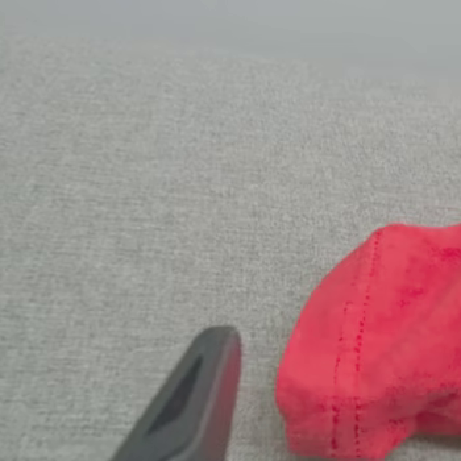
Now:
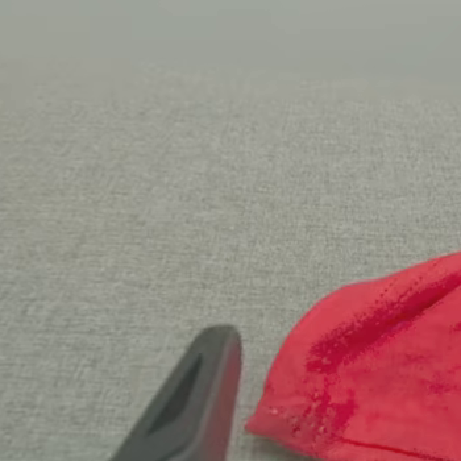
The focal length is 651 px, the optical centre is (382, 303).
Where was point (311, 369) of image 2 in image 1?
moved
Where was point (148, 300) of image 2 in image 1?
out of view
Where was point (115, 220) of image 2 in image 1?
out of view
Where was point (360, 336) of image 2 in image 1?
moved
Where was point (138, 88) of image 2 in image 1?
out of view
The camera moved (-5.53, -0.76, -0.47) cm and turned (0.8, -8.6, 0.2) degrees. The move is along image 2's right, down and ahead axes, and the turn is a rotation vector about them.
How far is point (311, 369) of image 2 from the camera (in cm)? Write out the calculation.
In image 1: it moved, so can't triangulate
Depth by eye ≈ 15.6 cm
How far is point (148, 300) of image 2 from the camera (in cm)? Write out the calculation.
In image 1: out of view, so can't triangulate
Depth by eye ≈ 20.2 cm
